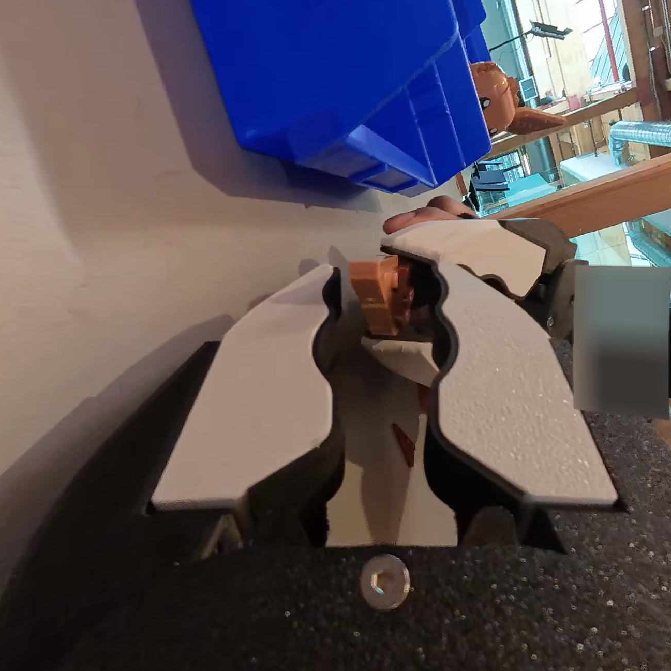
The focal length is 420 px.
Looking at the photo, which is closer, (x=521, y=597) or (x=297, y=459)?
(x=521, y=597)

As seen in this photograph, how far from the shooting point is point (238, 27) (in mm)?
167

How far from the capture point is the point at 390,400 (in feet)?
0.88

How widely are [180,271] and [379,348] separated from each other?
72 mm

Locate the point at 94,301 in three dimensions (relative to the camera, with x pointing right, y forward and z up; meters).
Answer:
(-0.060, 0.114, 0.010)

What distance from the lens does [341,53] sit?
0.483ft

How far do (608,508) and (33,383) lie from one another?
4.41 inches

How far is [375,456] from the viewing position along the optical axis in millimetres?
230

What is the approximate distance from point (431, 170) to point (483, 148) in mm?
45

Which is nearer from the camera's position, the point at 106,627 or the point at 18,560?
the point at 106,627

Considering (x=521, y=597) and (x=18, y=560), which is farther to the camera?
(x=18, y=560)

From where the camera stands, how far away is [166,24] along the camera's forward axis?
16.1cm

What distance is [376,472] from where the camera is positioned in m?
0.23

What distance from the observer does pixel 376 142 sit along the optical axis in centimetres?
19.6

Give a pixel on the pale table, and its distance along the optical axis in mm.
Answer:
[26, 123], 108 mm

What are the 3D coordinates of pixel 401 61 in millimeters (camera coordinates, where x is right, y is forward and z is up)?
(24, 137, 97)

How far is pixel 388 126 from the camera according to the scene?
0.33 metres
